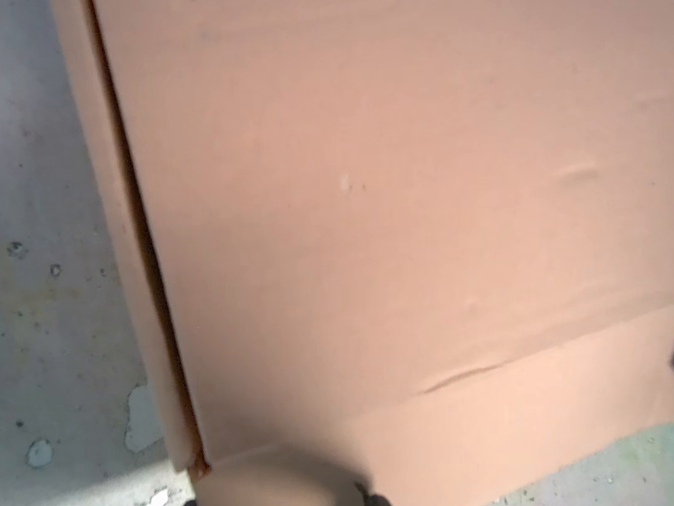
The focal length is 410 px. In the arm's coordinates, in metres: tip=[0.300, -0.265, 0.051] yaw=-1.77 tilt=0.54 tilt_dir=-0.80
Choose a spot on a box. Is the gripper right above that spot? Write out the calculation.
Box: at (412, 160)
Going straight down, the gripper lands at: (287, 503)
Error right in the image ≈ 0.026 m
Error up in the image ≈ 0.073 m
Image right, in the arm's axes = (cos(yaw), sin(yaw)) = (cos(-1.77), sin(-1.77)) = (-0.198, -0.980)
Image up, in the arm's axes = (-sin(yaw), cos(yaw)) = (0.980, -0.198)
Move = error right × image right + error up × image up = 0.026 × (-0.198, -0.980) + 0.073 × (0.980, -0.198) = (0.066, -0.040) m
New position = tip + move = (0.300, -0.265) + (0.066, -0.040) = (0.366, -0.305) m
Length of the move = √(0.066² + (-0.040)²) = 0.077 m
Lined up (within 0.02 m)? 0.077 ≥ 0.02, so no
